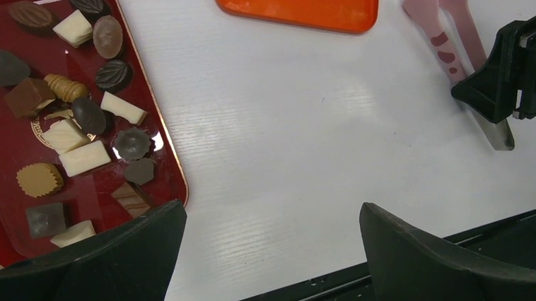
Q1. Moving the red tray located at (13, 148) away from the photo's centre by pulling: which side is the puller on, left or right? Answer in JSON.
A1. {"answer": "left"}

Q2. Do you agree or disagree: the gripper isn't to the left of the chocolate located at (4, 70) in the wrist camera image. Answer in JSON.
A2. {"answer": "agree"}

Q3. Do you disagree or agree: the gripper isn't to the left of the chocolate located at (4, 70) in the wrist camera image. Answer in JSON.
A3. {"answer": "agree"}

